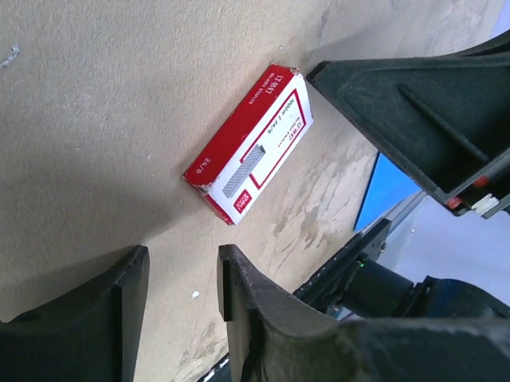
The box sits six inches from the camera.
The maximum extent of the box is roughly three inches.
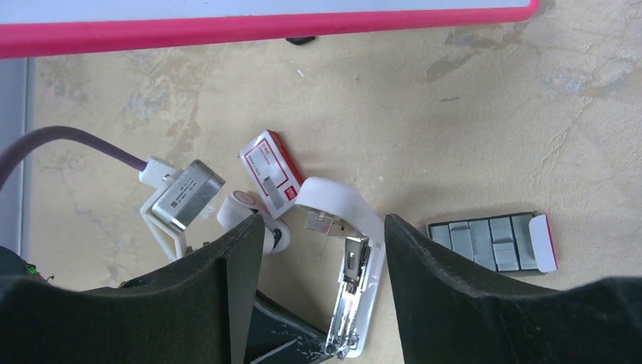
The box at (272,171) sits eleven inches from the camera.
